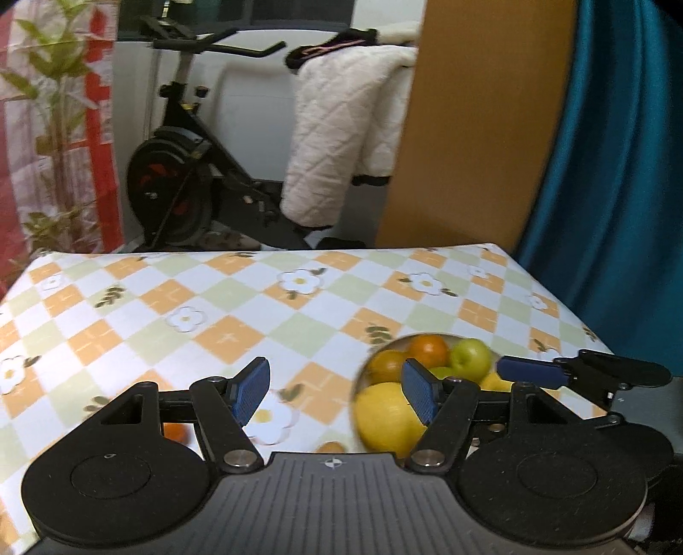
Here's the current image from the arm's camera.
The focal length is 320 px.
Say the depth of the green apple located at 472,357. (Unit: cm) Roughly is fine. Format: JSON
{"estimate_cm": 27}
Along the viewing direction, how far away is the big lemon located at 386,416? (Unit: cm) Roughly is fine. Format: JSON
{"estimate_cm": 21}
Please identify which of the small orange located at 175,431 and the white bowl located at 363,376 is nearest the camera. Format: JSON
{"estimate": "small orange"}
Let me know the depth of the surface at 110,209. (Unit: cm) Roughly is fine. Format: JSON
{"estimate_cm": 83}
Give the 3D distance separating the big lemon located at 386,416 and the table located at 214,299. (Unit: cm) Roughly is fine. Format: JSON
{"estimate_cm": 25}
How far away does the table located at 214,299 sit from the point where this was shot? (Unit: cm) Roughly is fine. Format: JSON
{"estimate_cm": 36}
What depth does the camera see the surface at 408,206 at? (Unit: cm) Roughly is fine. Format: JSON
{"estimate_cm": 65}
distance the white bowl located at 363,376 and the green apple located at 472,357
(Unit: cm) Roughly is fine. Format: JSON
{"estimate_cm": 10}
